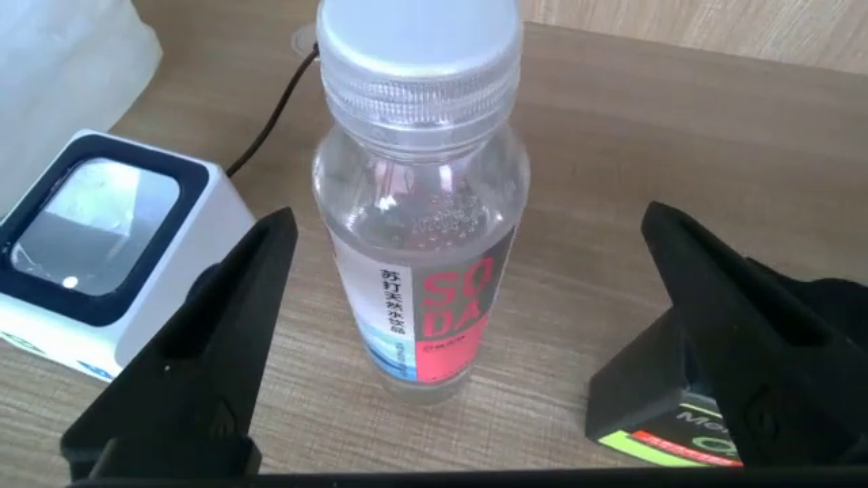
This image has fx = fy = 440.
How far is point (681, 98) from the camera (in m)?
0.35
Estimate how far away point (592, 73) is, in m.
0.37
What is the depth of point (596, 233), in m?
0.30
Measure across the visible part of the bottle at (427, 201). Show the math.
Actual size ≈ 5.4 cm
Edges: (318, 201), (525, 201)
Apparent size = 525 - 318 = 207 px
